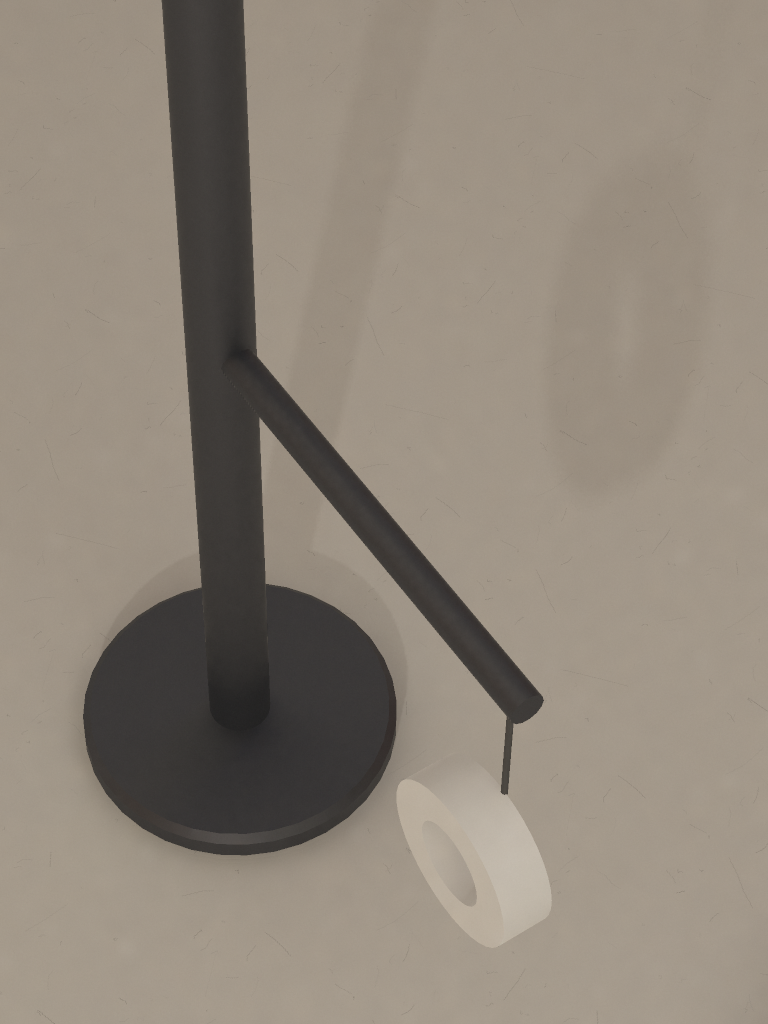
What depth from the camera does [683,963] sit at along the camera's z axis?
111.5cm

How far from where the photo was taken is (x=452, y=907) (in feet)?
3.244

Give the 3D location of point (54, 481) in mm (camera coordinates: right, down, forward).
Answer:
(-140, -13, 1252)

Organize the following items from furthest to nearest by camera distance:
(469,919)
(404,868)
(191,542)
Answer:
(191,542)
(404,868)
(469,919)

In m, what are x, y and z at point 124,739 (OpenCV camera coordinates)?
(-0.102, 0.089, 1.157)

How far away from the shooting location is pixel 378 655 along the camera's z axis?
3.884ft

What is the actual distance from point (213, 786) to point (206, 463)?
0.170 m

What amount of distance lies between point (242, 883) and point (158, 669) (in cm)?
9.7

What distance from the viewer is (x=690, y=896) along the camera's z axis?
1.133 metres

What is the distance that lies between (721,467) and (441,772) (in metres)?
0.340

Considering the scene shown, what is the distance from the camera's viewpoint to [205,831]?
3.715 ft

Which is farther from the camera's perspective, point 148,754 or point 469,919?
point 148,754

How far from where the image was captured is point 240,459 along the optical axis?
3.363ft

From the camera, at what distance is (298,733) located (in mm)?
1160

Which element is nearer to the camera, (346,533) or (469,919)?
(469,919)

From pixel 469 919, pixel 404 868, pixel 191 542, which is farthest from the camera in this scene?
pixel 191 542

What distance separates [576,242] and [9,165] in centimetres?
26.4

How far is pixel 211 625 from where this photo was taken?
3.638 feet

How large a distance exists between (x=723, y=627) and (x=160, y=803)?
245mm

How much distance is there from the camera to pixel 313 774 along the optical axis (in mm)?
1148

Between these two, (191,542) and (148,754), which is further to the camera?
(191,542)

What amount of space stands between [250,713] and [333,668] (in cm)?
4.4

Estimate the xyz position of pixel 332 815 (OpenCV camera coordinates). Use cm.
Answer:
(-2.0, 11.7, 114.0)
